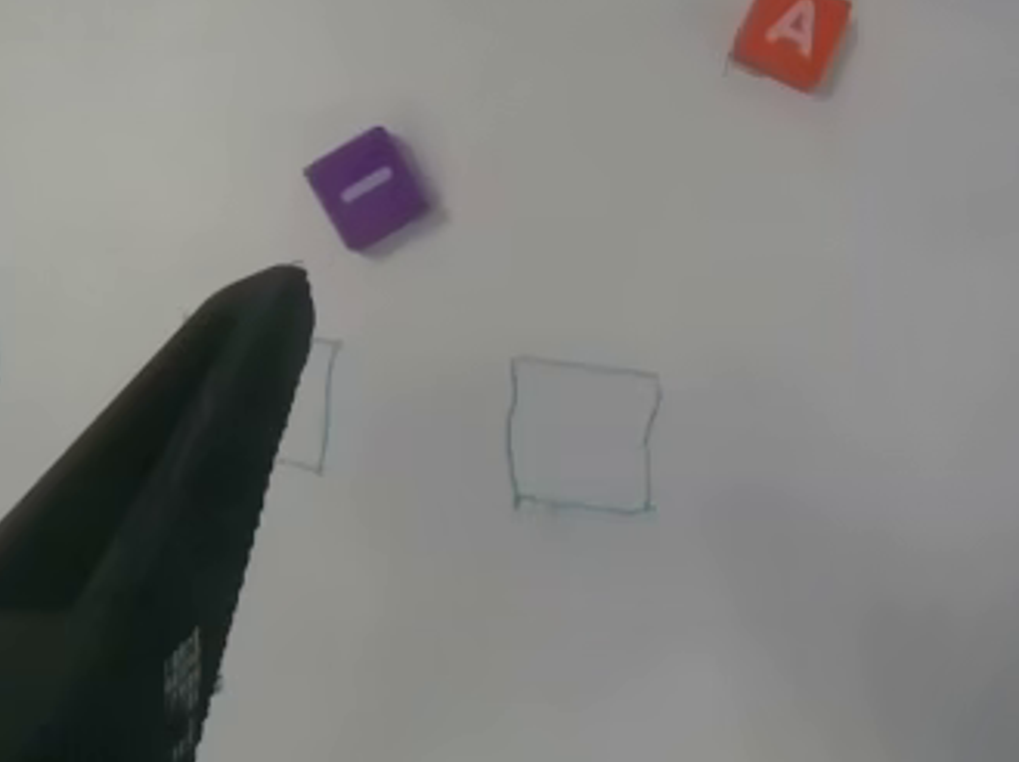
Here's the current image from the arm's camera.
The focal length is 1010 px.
**Question:** will need to grip the matte purple cube, how wide is it
Round it.
**Answer:** Approximately 1 inch.

**Question:** How far off is the matte purple cube from whoever took this picture? Round it.
**Answer:** Approximately 13 inches.

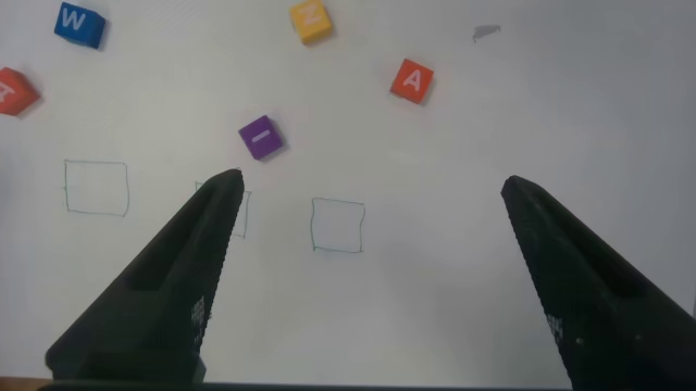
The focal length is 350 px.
**Question:** How far off is the block near <81, 23> from whoever took this picture? Round it.
**Answer:** Approximately 12 inches.

